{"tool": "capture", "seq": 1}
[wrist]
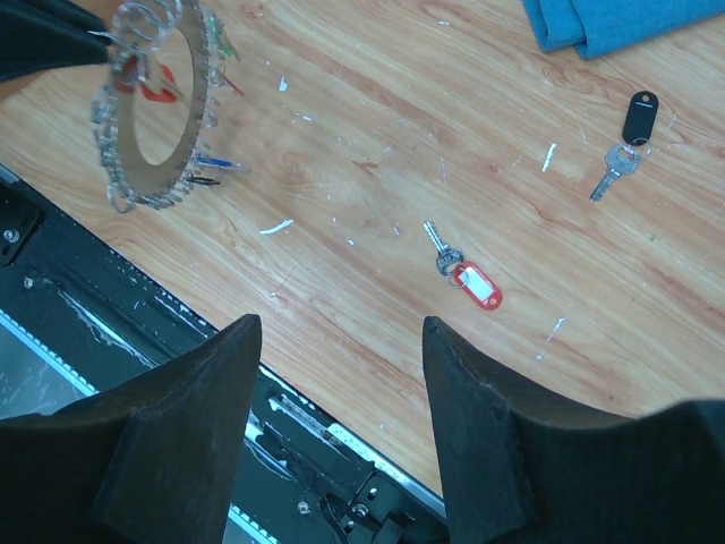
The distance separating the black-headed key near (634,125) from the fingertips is 35.1cm.
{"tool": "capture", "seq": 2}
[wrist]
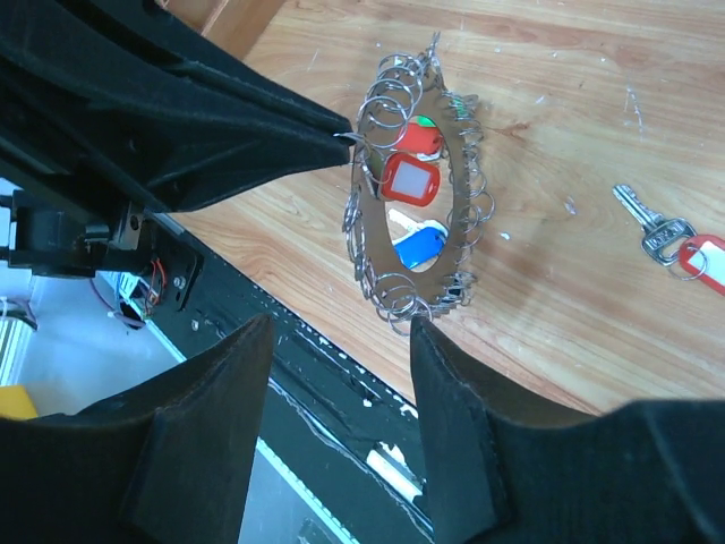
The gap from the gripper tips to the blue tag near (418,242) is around 18.5cm.
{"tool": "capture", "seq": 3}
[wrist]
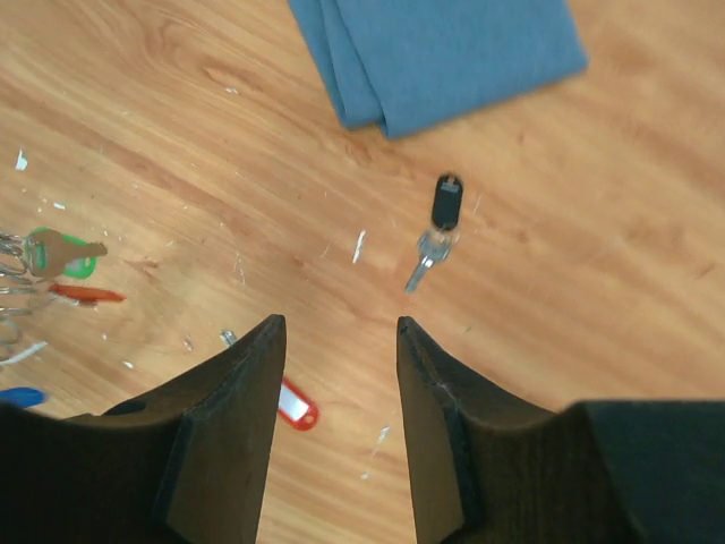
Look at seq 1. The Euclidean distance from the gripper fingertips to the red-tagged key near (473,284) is 25.2cm.
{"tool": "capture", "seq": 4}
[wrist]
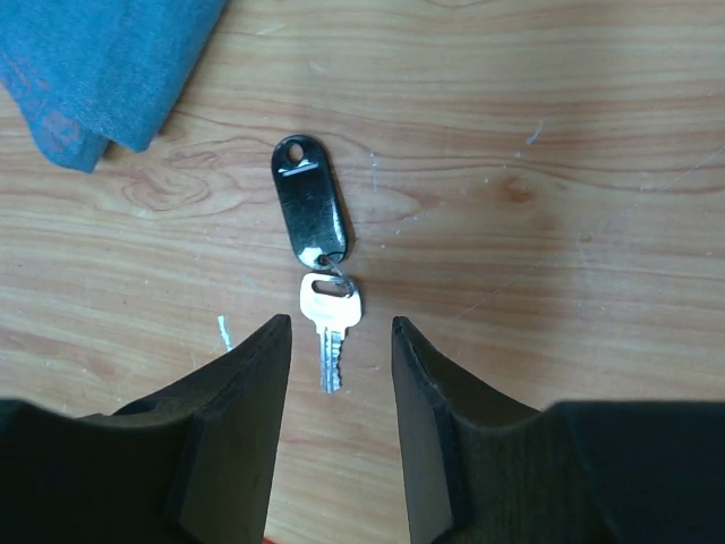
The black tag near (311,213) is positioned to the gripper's left.
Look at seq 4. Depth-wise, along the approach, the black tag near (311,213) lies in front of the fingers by 3.5cm.
